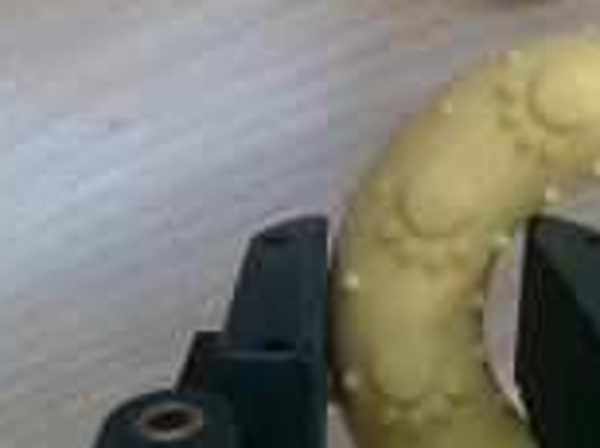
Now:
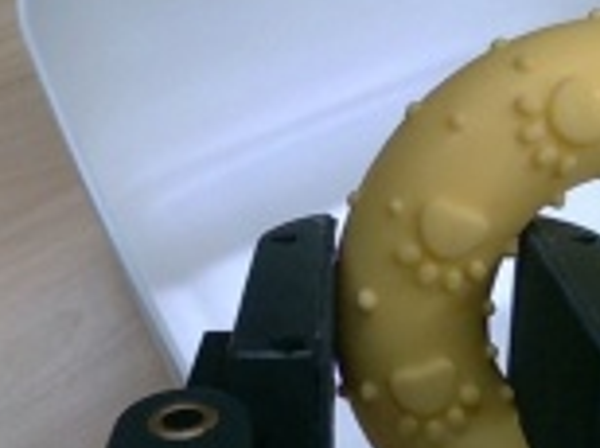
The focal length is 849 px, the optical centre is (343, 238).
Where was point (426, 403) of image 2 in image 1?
moved
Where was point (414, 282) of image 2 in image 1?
moved
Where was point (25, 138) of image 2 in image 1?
out of view
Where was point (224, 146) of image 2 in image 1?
out of view
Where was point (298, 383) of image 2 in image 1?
on the gripper
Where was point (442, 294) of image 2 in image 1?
moved
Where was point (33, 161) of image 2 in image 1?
out of view
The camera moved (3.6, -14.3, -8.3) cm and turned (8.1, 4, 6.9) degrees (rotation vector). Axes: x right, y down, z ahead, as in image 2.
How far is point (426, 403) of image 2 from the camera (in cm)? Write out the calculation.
Same point in image 1: it moved, so can't triangulate
Depth by eye ≈ 9.6 cm
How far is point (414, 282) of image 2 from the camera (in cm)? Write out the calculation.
Same point in image 1: it moved, so can't triangulate
Depth by eye ≈ 9.4 cm
